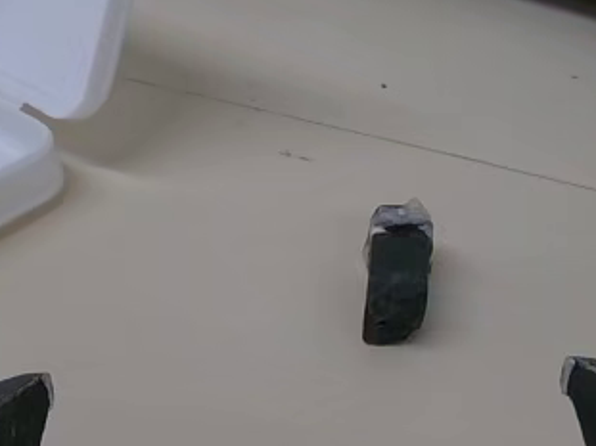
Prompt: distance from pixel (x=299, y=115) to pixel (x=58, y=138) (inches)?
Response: 3.5

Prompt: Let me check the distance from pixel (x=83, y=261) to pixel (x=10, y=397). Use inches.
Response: 5.4

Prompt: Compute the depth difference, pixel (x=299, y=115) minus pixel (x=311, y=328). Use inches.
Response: 3.7

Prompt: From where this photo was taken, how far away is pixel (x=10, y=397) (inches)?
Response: 3.3

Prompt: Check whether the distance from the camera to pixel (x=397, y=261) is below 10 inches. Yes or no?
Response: Yes.

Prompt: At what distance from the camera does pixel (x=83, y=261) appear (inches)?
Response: 8.6

